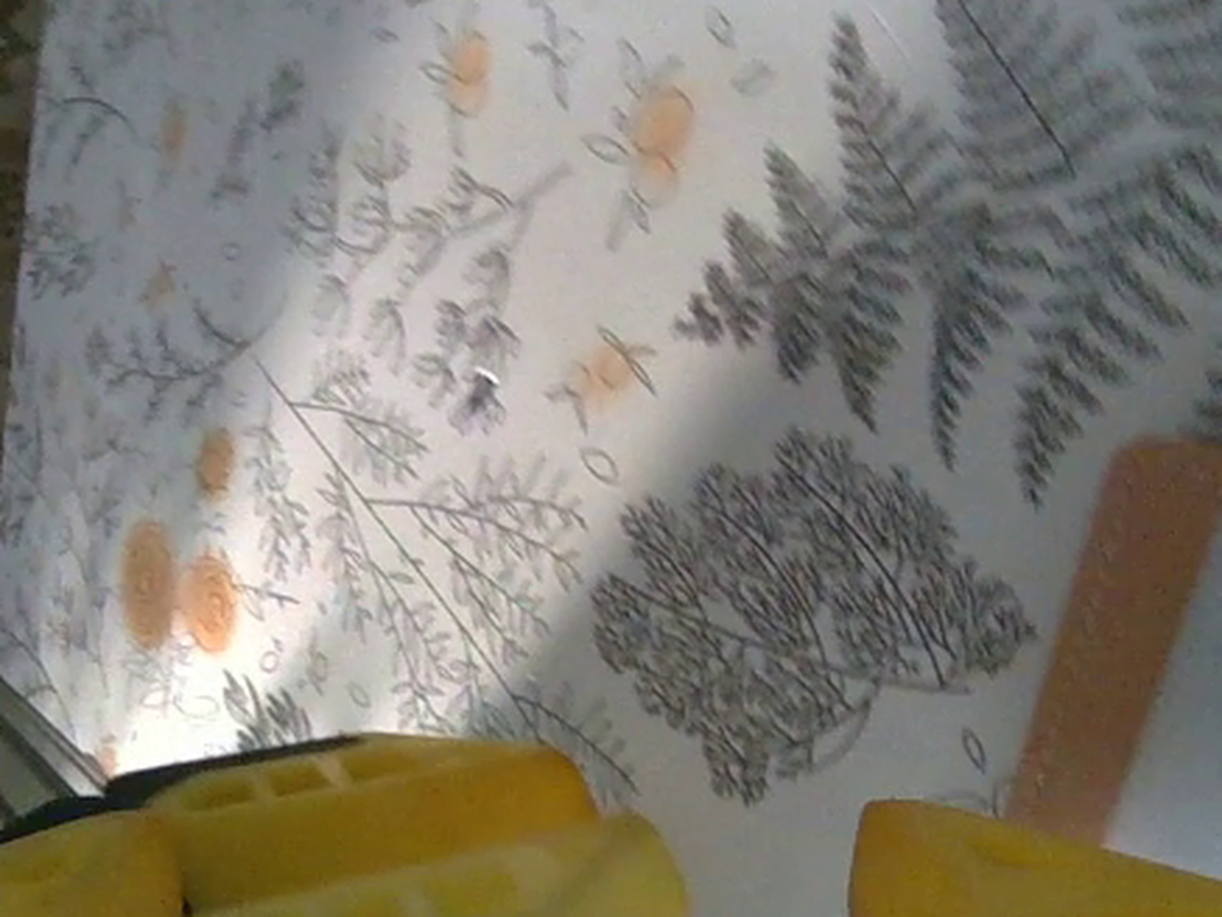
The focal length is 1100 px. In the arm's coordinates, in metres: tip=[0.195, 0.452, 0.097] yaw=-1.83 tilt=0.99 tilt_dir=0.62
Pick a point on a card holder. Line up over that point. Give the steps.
Card holder: pixel (1136, 622)
Spot straight below the gripper: (975, 754)
Offset right in the image ~ 0.022 m
Offset up in the image ~ 0.017 m
Image right, in the arm's axes = (cos(yaw), sin(yaw)) = (cos(-1.83), sin(-1.83)) = (-0.256, -0.967)
Image up, in the arm's axes = (-sin(yaw), cos(yaw)) = (0.967, -0.256)
Move = offset right * image right + offset up * image up = 0.022 * (-0.256, -0.967) + 0.017 * (0.967, -0.256) = (0.011, -0.026) m
Target = tip + move = (0.195, 0.452) + (0.011, -0.026) = (0.206, 0.426) m
Length of the move = sqrt(0.011**2 + (-0.026)**2) = 0.028 m
Lined up to begin with (within 0.02 m)? 0.028 >= 0.02, so no
